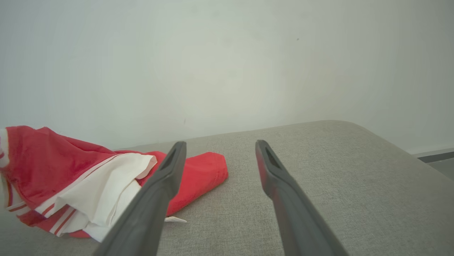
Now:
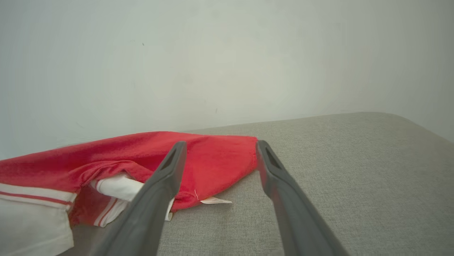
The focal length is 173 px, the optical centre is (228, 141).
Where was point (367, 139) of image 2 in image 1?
[323, 148]
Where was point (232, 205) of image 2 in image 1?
[188, 227]
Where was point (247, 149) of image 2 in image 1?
[206, 165]
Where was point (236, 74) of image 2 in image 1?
[203, 86]
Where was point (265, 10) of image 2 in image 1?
[228, 23]
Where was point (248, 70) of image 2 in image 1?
[214, 82]
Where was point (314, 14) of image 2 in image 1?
[274, 28]
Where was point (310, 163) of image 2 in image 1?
hidden
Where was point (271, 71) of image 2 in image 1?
[237, 82]
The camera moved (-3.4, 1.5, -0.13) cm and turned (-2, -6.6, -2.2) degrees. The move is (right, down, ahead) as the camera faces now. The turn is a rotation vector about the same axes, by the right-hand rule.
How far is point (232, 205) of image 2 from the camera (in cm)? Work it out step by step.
Match in image 1: (188, 227)
Lens distortion: small
Corrected for the turn = (188, 227) rotated by (2, 6.6, 2.2) degrees = (206, 217)
Shift in x = 206 - 232 = -26 px
Pixels from centre = 206 - 228 = -22 px
Depth = (focal length * move right - pixels from centre * move ahead) / shift = (173 * (-3.4) - (-22) * (-0.13)) / (-26) = (-588.2 - 2.86) / (-26) = -591.06 / (-26) = 22.7 cm
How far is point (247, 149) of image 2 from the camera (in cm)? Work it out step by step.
Match in image 1: (206, 165)
Lens distortion: small
Corrected for the turn = (206, 165) rotated by (2, 6.6, 2.2) degrees = (225, 158)
Shift in x = 225 - 247 = -22 px
Pixels from centre = 225 - 228 = -3 px
Depth = (focal length * move right - pixels from centre * move ahead) / shift = (173 * (-3.4) - (-3) * (-0.13)) / (-22) = (-588.2 - 0.39) / (-22) = -588.59 / (-22) = 26.8 cm
